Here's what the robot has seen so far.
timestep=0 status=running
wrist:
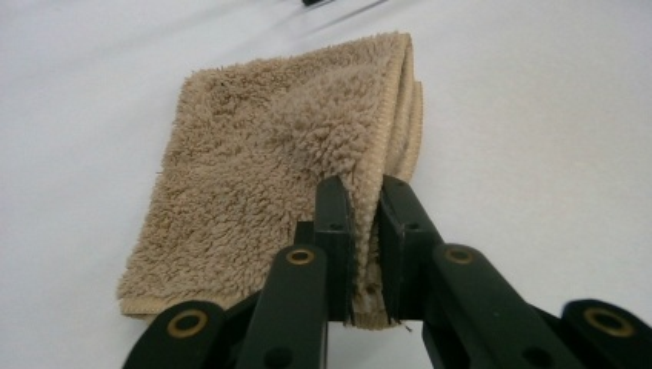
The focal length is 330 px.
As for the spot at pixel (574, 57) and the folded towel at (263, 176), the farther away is the spot at pixel (574, 57).
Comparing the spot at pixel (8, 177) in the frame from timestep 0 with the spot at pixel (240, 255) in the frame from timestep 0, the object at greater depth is the spot at pixel (8, 177) in the frame from timestep 0.
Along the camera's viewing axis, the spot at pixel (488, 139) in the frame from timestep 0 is 20.3 centimetres out.
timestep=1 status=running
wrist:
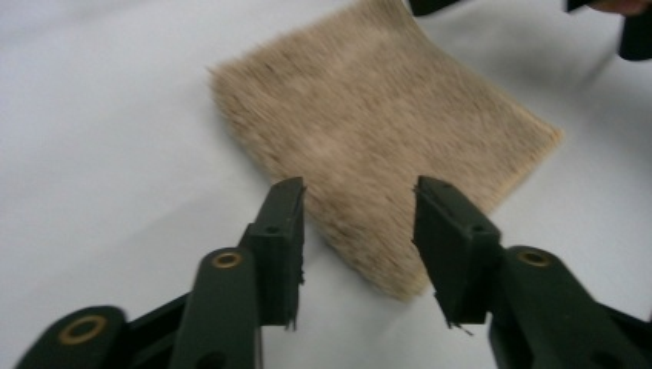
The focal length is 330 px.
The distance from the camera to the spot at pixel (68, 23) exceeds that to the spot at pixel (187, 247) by 3.7 centimetres.
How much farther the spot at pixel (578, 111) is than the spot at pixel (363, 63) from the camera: 3.7 centimetres.
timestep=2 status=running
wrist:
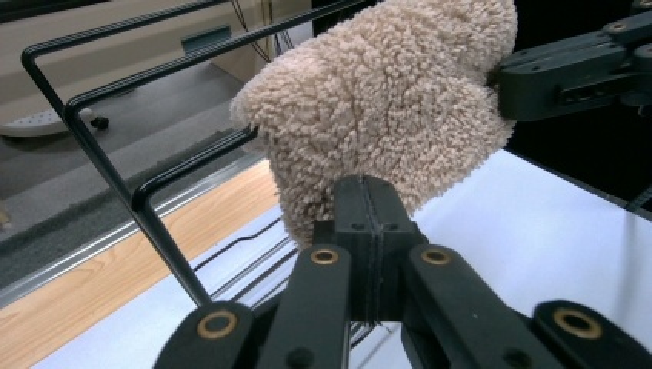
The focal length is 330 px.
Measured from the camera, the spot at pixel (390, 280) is 8.1 centimetres away.
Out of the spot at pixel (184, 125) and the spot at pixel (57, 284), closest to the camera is the spot at pixel (57, 284).
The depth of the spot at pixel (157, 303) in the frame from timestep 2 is 33.0 centimetres.
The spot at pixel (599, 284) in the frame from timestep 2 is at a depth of 35.0 centimetres.
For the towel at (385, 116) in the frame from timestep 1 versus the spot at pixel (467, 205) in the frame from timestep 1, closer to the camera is the spot at pixel (467, 205) in the frame from timestep 1.
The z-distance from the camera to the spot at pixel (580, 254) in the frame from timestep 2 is 37.5 centimetres.
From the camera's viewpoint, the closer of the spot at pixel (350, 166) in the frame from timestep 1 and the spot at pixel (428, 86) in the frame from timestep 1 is the spot at pixel (350, 166) in the frame from timestep 1.
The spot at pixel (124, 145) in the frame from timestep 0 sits 18.0 centimetres from the camera.
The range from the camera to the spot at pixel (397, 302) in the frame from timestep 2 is 8.2 centimetres.
